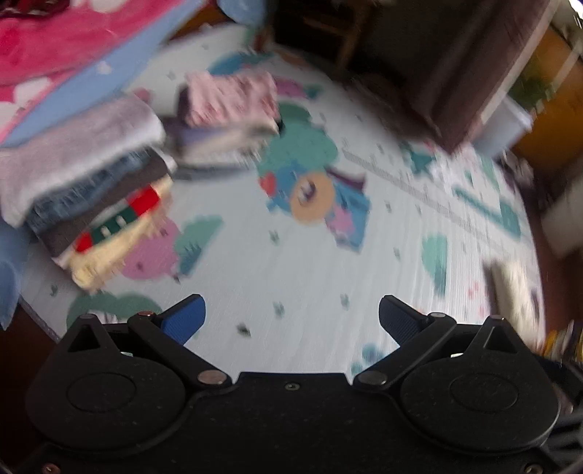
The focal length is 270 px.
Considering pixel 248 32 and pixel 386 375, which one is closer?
pixel 386 375

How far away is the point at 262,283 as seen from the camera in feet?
1.640

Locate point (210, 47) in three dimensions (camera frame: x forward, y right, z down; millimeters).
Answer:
(744, -278, -640)

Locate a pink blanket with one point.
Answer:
(65,40)

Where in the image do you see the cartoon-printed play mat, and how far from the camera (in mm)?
[291,263], 537 mm

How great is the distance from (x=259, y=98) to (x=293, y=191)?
9.82 inches

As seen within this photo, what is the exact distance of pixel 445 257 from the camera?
0.669 meters

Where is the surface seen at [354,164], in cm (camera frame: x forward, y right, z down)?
(75.3, 18.2, -20.0)

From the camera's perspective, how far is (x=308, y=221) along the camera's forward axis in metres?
0.601

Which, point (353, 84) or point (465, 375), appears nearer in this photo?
point (465, 375)

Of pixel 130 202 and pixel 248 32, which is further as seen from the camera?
pixel 248 32

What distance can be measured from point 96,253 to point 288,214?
39.9 cm

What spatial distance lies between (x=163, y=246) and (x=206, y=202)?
0.135 metres

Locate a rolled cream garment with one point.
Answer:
[513, 295]

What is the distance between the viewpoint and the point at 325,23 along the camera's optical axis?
0.872 m

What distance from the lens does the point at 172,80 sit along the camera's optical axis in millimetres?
664

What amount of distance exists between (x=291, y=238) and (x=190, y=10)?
682mm

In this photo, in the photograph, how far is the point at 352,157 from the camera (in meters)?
0.767

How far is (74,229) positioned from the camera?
0.962ft

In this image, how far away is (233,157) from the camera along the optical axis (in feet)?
1.672
